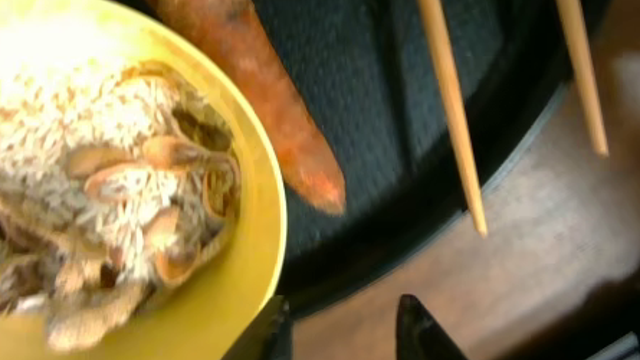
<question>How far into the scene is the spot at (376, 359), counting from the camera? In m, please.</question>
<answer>Approx. 0.220 metres.</answer>
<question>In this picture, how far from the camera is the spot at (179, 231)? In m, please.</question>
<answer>Approx. 0.159 metres.</answer>
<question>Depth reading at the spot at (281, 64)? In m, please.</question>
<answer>Approx. 0.154 metres.</answer>
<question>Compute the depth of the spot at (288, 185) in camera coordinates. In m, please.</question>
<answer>Approx. 0.181 metres.</answer>
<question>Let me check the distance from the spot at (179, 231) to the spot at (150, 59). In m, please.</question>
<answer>Approx. 0.056 metres.</answer>
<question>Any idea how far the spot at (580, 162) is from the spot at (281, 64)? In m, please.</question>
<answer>Approx. 0.145 metres.</answer>
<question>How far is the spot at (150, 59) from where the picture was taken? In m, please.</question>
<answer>Approx. 0.148 metres.</answer>
